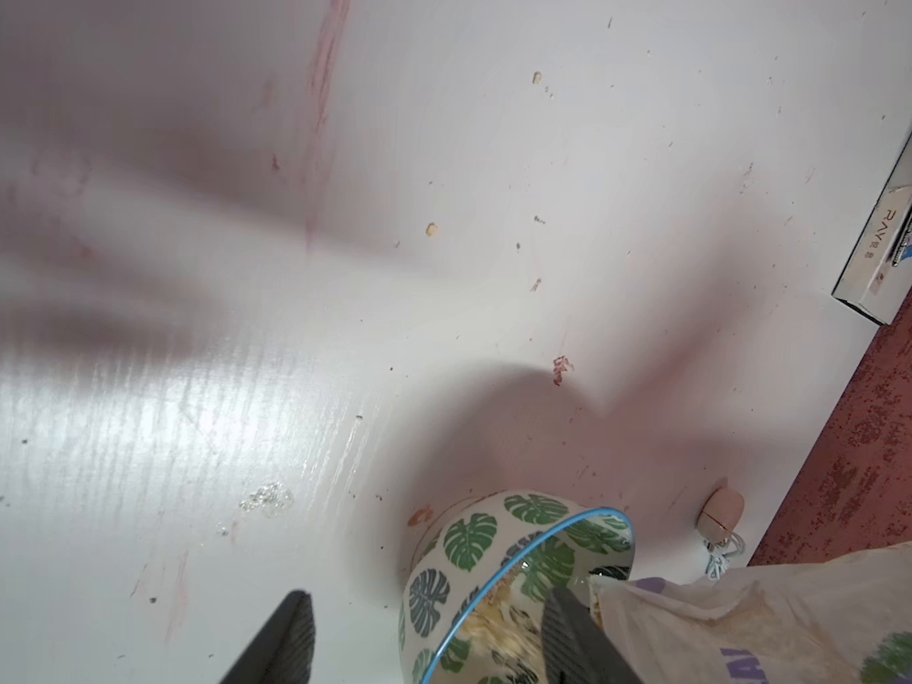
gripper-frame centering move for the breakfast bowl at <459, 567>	1.1 centimetres to the right and 4.6 centimetres down
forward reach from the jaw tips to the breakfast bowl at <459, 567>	4.8 centimetres
